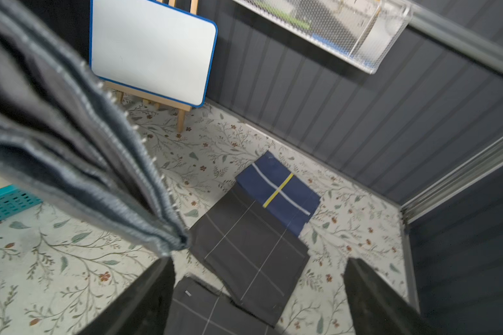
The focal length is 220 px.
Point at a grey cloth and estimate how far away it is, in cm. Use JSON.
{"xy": [205, 319], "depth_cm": 37.2}
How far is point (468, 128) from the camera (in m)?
0.557
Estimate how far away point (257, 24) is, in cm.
60.5
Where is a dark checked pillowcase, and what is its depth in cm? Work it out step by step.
Position in the image: (244, 244)
Edge pixels: (205, 214), (291, 293)
Size in pixels = sqrt((291 - 205)**2 + (293 - 214)**2) = 117 px
Physical size ~ 23.5 cm
Depth = focal length * physical size / size in pixels = 220 * 23.5 / 117 = 44.2 cm
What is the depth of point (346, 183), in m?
0.725
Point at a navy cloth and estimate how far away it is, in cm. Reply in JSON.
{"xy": [263, 177], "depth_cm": 60.8}
